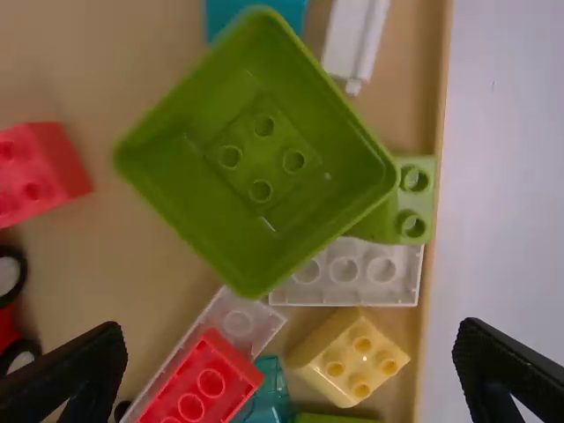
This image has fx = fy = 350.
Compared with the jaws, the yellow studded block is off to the right.
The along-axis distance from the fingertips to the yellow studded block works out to 1.3 in.
